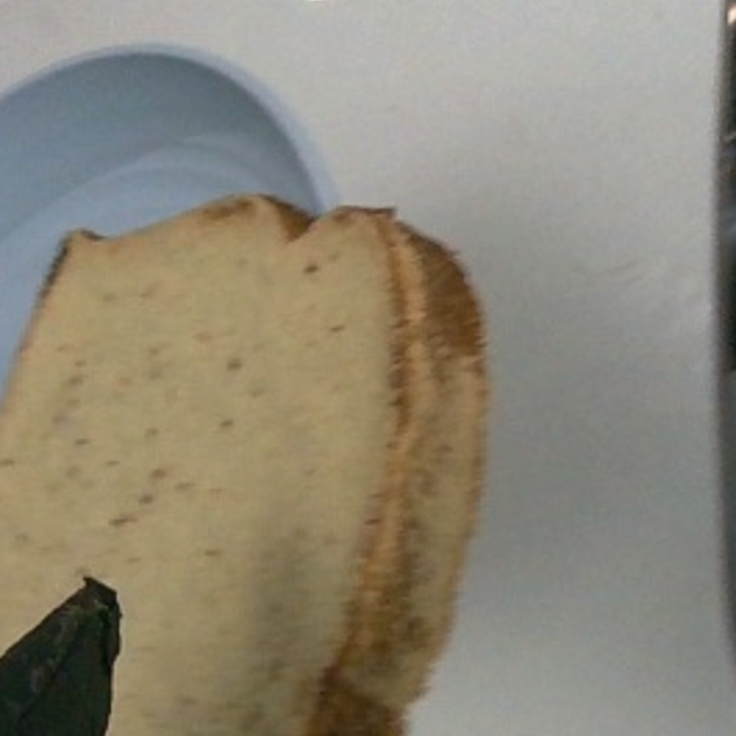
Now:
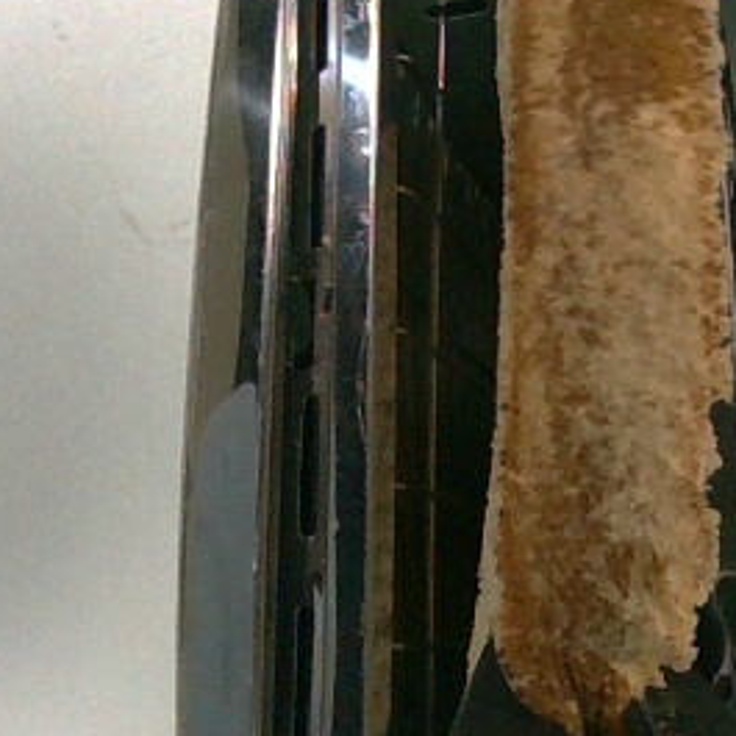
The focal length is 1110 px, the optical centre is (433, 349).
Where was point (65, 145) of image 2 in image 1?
[524, 216]
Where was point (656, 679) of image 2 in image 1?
on the gripper
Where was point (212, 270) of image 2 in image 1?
[729, 207]
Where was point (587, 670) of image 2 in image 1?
on the gripper
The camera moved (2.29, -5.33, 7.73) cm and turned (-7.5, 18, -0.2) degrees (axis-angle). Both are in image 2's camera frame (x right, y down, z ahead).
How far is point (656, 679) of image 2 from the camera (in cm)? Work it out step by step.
In image 1: it moves with the camera, so can't triangulate
Depth by eye ≈ 8.2 cm
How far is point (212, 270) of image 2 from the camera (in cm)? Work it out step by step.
In image 1: (729, 207)
Lens distortion: small
Corrected for the turn = (729, 207) rotated by (7.5, -18, 0.2) degrees = (377, 63)
Parallax in y = 63 − 270 = -207 px
Pixels from centre = 63 − 349 = -286 px
Depth = (focal length × move down − pixels from centre × move ahead) / parallax = (1110 × (-5.33) − (-286) × 7.73) / (-207) = (-5916.3 − (-2210.78)) / (-207) = -3705.52 / (-207) = 17.9 cm
